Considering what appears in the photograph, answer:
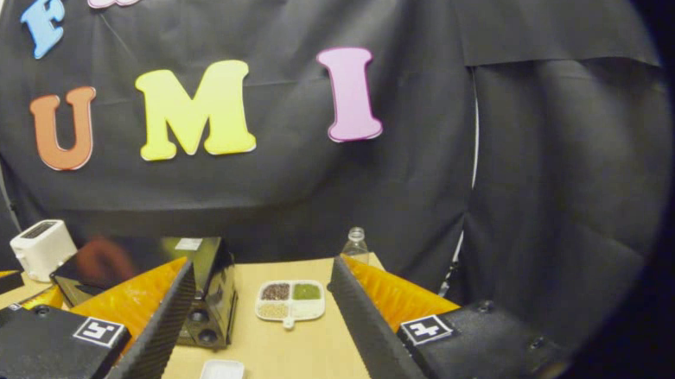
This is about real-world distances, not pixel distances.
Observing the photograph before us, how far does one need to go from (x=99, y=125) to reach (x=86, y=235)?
407 millimetres

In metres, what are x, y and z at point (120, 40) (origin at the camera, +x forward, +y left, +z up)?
(0.524, 0.623, 0.506)

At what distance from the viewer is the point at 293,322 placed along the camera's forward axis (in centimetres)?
53.6

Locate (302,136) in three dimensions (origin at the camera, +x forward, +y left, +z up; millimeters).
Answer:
(737, 94, 161)

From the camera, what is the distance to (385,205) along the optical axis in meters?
0.86

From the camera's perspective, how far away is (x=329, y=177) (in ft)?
2.60

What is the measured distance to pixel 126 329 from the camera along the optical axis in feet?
0.20

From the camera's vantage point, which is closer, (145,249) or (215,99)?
(145,249)

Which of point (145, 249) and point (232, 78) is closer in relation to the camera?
point (145, 249)

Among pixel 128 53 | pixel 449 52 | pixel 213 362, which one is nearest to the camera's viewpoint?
pixel 213 362

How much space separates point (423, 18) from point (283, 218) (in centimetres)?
85.0

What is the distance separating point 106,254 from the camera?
1.391ft

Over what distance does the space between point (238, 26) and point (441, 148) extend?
739 millimetres

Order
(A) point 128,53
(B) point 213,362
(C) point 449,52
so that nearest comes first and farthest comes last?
(B) point 213,362
(A) point 128,53
(C) point 449,52

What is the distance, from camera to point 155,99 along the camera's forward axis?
2.015 feet

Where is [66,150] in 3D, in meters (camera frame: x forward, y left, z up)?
(0.546, 0.819, 0.107)

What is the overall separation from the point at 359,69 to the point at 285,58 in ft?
0.69

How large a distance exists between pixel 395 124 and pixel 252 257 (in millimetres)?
622

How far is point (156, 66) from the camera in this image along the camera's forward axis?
0.59 meters

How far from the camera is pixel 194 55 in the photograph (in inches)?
24.22

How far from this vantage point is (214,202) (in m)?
0.73

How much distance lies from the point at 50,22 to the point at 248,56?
806 mm

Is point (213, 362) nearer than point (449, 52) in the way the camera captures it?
Yes
